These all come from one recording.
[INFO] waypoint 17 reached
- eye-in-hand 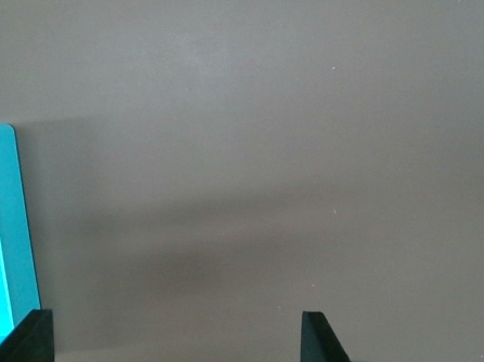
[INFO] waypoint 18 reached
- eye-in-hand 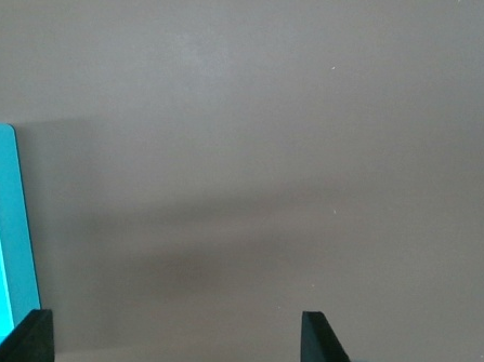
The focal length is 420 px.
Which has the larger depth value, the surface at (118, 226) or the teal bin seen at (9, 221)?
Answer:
the surface at (118, 226)
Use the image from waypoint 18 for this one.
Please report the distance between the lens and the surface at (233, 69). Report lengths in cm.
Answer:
52.6 centimeters
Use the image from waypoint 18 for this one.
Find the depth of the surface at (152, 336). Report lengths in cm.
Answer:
57.8 centimeters
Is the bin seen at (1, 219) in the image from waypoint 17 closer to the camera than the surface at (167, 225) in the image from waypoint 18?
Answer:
yes
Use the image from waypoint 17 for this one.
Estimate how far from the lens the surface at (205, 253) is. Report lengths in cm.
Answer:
56.6 centimeters
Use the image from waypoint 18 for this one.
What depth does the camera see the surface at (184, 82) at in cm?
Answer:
52.3 centimeters
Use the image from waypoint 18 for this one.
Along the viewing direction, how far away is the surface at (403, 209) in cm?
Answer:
58.3 centimeters
